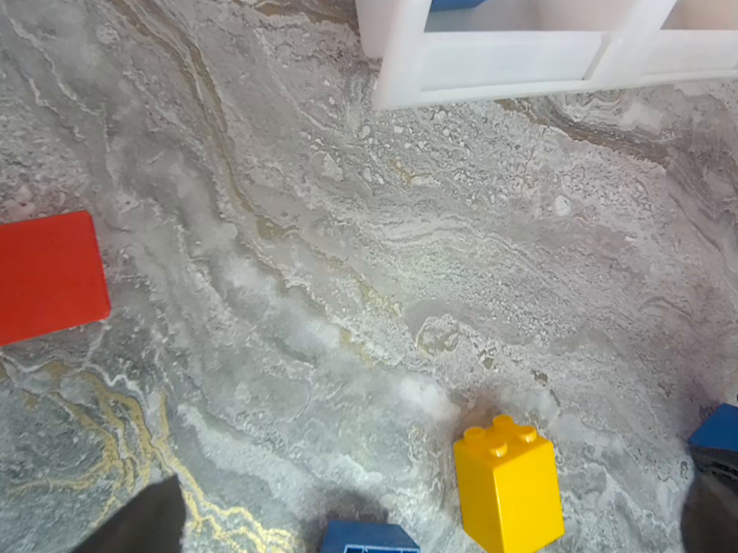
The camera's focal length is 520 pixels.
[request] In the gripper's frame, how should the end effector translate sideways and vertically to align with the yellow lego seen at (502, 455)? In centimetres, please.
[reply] right by 3.0 cm and down by 9.2 cm
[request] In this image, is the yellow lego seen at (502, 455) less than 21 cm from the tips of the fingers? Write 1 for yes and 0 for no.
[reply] 1
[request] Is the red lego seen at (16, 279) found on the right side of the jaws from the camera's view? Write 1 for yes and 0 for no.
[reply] 0
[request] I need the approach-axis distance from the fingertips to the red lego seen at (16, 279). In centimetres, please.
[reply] 6.5 cm
